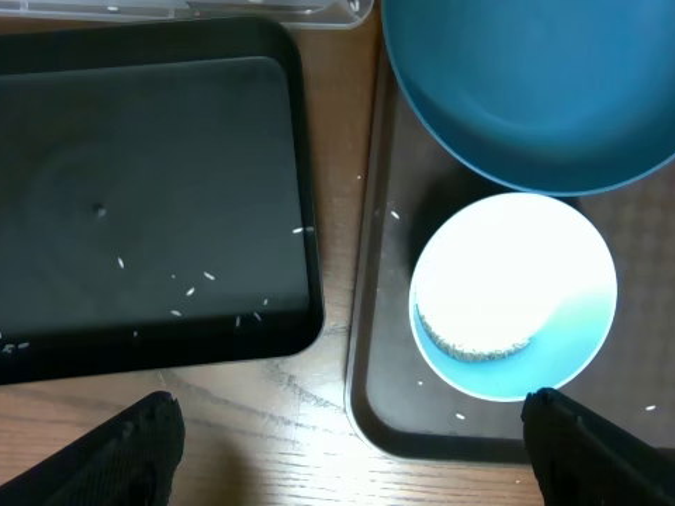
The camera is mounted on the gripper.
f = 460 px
### fingertips to the black tray seen at (103, 142), forward component along the gripper's axis only? Reply in plain English.
Projected onto the approach axis, the distance from the fingertips to the black tray seen at (103, 142) comes to 209 mm.

### Say the move that gets the fingers lined up with the black tray seen at (103, 142). Reply in plain English.
In the plane perpendicular to the gripper's axis, the tool must move to align with the black tray seen at (103, 142) by 151 mm left and 11 mm up.

